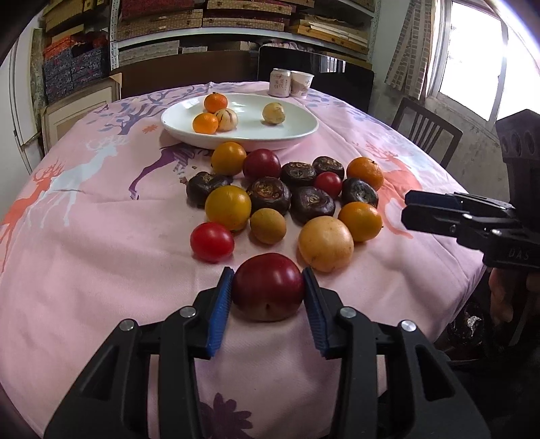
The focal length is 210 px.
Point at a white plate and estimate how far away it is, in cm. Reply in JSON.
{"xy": [252, 139], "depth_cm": 21.9}
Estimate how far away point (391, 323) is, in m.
0.105
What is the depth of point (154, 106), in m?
0.403
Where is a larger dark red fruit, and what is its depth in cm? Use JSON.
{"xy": [269, 282], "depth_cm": 9.9}
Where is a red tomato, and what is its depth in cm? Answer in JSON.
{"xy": [212, 242], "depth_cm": 13.3}
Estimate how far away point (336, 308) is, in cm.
8.1
